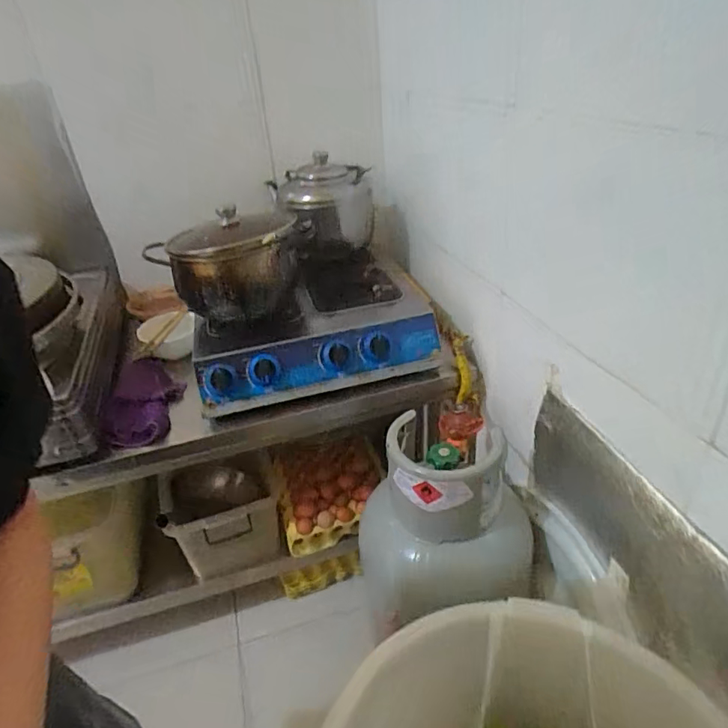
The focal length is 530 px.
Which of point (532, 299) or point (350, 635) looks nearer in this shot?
point (350, 635)

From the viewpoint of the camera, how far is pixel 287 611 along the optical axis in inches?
51.79

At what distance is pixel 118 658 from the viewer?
121.3cm

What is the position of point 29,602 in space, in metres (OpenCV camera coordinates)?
(-0.198, 0.141, 0.310)

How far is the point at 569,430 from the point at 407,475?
26.5 cm

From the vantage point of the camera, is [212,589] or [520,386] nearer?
[520,386]

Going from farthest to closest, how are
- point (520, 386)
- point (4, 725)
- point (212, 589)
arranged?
point (212, 589), point (520, 386), point (4, 725)

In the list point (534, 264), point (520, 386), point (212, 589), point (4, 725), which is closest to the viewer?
point (4, 725)

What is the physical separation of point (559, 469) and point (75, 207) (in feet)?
3.878

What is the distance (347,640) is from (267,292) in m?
0.847

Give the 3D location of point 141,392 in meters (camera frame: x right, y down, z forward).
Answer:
(-0.436, 0.055, 1.031)

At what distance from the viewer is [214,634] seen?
4.210 ft

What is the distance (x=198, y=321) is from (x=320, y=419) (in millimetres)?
305

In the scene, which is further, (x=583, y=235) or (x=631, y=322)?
(x=631, y=322)

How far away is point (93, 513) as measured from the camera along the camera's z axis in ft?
3.473

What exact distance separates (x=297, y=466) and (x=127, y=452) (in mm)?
596

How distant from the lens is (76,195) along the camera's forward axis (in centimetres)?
118.7

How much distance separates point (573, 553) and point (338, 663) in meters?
0.641

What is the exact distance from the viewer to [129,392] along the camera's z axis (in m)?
1.021

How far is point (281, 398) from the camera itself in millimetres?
987

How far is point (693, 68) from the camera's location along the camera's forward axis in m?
0.812

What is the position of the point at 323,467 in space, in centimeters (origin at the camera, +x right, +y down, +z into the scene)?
(-11.3, 28.8, 145.8)

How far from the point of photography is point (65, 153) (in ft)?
3.756
